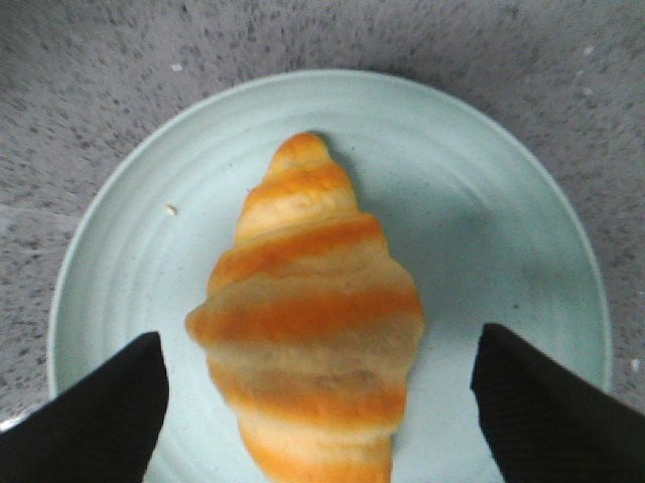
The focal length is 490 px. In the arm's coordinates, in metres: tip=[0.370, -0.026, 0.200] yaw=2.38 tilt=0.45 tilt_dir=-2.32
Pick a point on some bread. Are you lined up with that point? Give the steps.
Bread: pixel (307, 322)
Spot straight below the gripper: (329, 341)
Error right in the image ≈ -0.006 m
Error up in the image ≈ 0.007 m
Image right, in the arm's axes = (cos(yaw), sin(yaw)) = (cos(2.38), sin(2.38)) = (-0.724, 0.690)
Image up, in the arm's axes = (-sin(yaw), cos(yaw)) = (-0.690, -0.724)
Move = error right * image right + error up * image up = -0.006 * (-0.724, 0.690) + 0.007 * (-0.690, -0.724) = (0.000, -0.009) m
New position = tip + move = (0.370, -0.026) + (0.000, -0.009) = (0.370, -0.035) m
Length of the move = sqrt(0.000^2 + (-0.009)^2) = 0.009 m
Lined up (within 0.02 m)? 0.009 < 0.02, so yes
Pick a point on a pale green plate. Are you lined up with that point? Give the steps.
Pale green plate: pixel (484, 190)
Spot straight below the gripper: (329, 341)
Error right in the image ≈ 0.066 m
Error up in the image ≈ 0.055 m
Image right, in the arm's axes = (cos(yaw), sin(yaw)) = (cos(2.38), sin(2.38)) = (-0.724, 0.690)
Image up, in the arm's axes = (-sin(yaw), cos(yaw)) = (-0.690, -0.724)
Move = error right * image right + error up * image up = 0.066 * (-0.724, 0.690) + 0.055 * (-0.690, -0.724) = (-0.086, 0.006) m
New position = tip + move = (0.370, -0.026) + (-0.086, 0.006) = (0.284, -0.020) m
Length of the move = sqrt((-0.086)^2 + 0.006^2) = 0.086 m
Lined up (within 0.02 m)? 0.086 >= 0.02, so no
